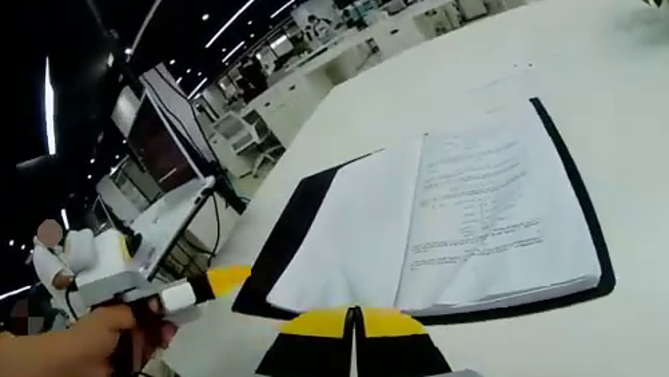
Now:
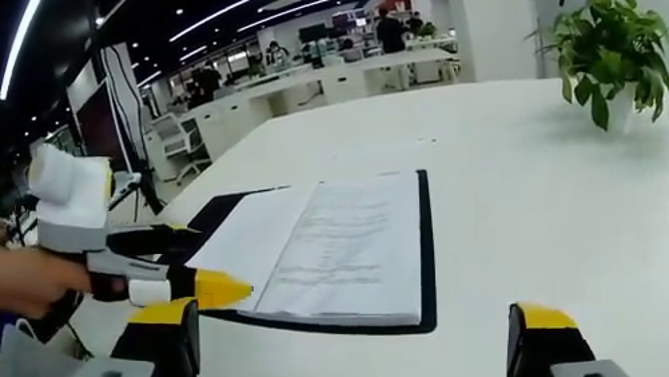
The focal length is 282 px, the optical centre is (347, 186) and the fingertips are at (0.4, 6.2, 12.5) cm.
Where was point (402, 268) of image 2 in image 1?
[566, 218]
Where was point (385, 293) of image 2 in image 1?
[557, 253]
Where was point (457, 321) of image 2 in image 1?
[637, 272]
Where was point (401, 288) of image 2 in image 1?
[572, 242]
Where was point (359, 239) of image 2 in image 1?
[501, 191]
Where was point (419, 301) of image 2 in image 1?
[596, 256]
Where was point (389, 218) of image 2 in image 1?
[524, 160]
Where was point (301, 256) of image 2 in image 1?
[435, 226]
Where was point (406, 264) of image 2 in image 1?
[568, 211]
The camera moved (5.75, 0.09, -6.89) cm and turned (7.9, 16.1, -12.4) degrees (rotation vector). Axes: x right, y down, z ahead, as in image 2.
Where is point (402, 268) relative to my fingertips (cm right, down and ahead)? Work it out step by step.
Match in image 1: (566, 218)
Lens distortion: too large to triangulate
Estimated depth ≈ 29.5 cm
Right of the camera ≈ 5.9 cm
Down from the camera ≈ 9.0 cm
Offset = (right, down, depth) − fingertips = (5.9, 9.0, 29.5) − (0.4, 6.2, 12.5) = (5.5, 2.8, 17.0) cm
Between the fingers? no
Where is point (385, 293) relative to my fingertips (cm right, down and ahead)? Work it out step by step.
Match in image 1: (557, 253)
Lens distortion: too large to triangulate
Estimated depth ≈ 27.1 cm
Right of the camera ≈ 3.8 cm
Down from the camera ≈ 10.8 cm
Offset = (right, down, depth) − fingertips = (3.8, 10.8, 27.1) − (0.4, 6.2, 12.5) = (3.4, 4.6, 14.6) cm
Between the fingers? no
